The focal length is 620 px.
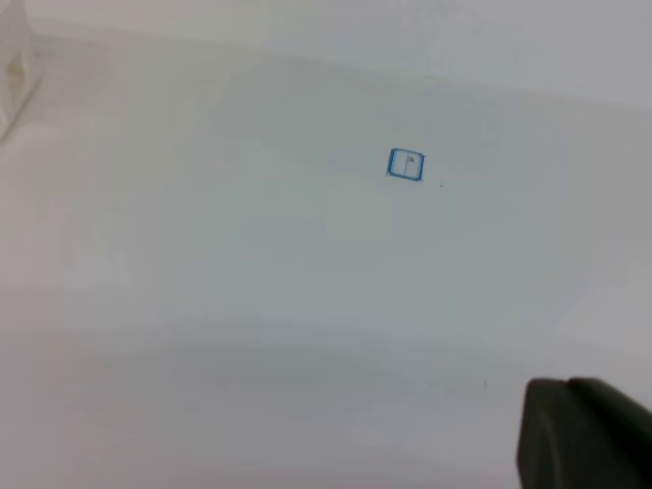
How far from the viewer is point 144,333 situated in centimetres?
29.7

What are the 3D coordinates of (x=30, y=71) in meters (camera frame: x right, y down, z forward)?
(-0.191, -0.128, 0.419)

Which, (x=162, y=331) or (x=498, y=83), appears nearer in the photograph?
(x=162, y=331)

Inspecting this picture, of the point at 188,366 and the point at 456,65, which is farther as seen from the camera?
the point at 456,65

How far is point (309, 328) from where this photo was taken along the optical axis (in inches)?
12.49

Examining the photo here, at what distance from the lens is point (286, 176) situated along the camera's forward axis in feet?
1.34

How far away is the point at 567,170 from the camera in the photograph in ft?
1.56

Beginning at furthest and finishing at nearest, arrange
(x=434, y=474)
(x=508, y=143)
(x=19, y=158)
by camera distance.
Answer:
(x=508, y=143) > (x=19, y=158) > (x=434, y=474)

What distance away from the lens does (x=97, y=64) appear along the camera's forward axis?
1.522 feet

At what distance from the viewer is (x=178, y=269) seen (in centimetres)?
33.0

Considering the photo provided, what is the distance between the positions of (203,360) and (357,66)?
34.0cm

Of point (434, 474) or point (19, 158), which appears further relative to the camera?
point (19, 158)

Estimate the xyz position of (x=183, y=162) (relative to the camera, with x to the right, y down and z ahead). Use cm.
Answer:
(-8.4, -6.4, 39.8)

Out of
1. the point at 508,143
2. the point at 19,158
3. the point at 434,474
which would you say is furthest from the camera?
the point at 508,143

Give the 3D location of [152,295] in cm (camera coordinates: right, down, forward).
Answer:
(-8.2, 1.7, 31.4)

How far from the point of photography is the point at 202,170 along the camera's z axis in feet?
1.30

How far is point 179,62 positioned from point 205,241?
0.676 ft

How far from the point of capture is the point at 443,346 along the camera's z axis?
0.33 meters

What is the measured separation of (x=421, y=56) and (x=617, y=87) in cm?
18.6

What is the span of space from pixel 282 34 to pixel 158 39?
10.2cm

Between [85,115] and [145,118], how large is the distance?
3.8cm

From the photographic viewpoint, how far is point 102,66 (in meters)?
0.46

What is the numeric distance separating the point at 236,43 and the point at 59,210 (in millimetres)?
251
